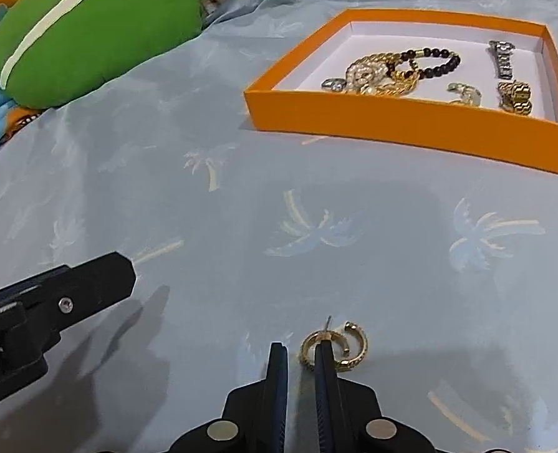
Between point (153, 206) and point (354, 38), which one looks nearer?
point (153, 206)

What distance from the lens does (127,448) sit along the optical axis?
122 mm

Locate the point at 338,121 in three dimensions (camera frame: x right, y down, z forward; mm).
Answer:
(35, -64, 227)

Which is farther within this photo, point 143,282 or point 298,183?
point 298,183

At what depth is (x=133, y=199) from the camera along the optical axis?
24.2 cm

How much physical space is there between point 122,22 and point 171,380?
522mm

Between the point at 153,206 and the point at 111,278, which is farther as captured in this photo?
the point at 153,206

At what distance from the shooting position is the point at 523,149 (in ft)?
0.577

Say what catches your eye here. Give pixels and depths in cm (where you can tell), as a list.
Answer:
- green cushion (88, 23): 45.8 cm
- shallow orange box (406, 126): 20.7 cm
- gold hoop earrings (340, 340)
- pale blue palm-print cloth (487, 278): 13.9 cm
- dark beaded bracelet (428, 57)

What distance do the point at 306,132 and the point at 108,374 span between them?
18.3 cm

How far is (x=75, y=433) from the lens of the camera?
0.427ft

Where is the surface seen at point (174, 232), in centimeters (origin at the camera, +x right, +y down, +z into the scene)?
(-5.7, 0.3, 20.7)

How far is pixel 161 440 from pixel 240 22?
0.482 metres

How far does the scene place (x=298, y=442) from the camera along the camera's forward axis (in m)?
0.113

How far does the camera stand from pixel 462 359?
119mm

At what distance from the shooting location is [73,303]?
116 mm

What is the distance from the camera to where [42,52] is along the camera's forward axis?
0.448 meters

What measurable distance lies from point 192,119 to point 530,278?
0.875 ft
